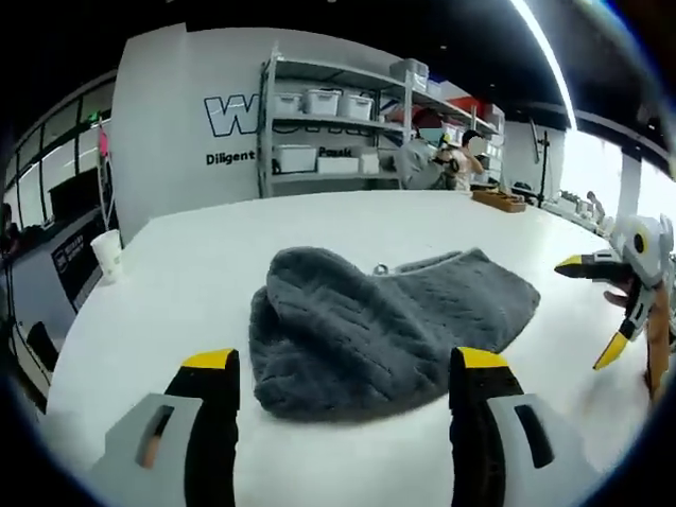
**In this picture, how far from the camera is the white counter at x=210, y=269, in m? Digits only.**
0.334

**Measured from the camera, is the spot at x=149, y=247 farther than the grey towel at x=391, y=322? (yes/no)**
yes

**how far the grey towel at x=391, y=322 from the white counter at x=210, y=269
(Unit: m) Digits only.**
0.301

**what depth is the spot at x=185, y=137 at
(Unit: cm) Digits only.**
166.9

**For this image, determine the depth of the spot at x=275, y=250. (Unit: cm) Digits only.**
40.5

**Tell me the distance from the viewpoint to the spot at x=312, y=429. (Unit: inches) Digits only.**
5.1

